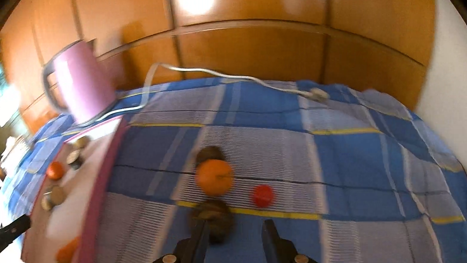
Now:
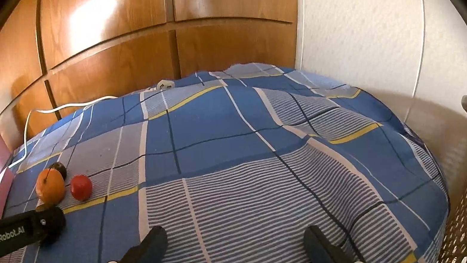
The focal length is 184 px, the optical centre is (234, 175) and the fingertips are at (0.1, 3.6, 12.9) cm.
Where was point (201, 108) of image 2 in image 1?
[360, 146]
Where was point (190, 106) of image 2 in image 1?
[350, 138]
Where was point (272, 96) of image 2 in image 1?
[411, 162]
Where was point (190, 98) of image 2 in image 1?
[351, 130]
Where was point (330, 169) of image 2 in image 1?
[427, 246]
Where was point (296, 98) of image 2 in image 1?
[425, 171]
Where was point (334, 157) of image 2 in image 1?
[432, 237]
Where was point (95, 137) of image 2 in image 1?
[250, 127]
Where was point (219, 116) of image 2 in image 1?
[372, 162]
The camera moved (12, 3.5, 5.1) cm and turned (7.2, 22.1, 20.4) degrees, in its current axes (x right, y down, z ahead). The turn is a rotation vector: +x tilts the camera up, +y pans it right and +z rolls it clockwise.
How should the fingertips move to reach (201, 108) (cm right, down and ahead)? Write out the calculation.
In image 1: (360, 146)
Lens distortion: too large to triangulate
Estimated depth ≈ 24.9 cm
Right of the camera ≈ -4.7 cm
Down from the camera ≈ -9.5 cm
From the fingertips = (right, down, depth) − fingertips = (-4.7, -9.5, 24.9) − (0.1, 3.6, 12.9) = (-4.8, -13.1, 12.0) cm
Between the fingers? no
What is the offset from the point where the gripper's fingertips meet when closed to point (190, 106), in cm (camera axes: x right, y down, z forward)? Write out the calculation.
In image 1: (350, 138)
Lens distortion: too large to triangulate
Estimated depth ≈ 25.3 cm
Right of the camera ≈ -6.6 cm
Down from the camera ≈ -10.1 cm
From the fingertips = (right, down, depth) − fingertips = (-6.6, -10.1, 25.3) − (0.1, 3.6, 12.9) = (-6.7, -13.7, 12.4) cm
Between the fingers? no
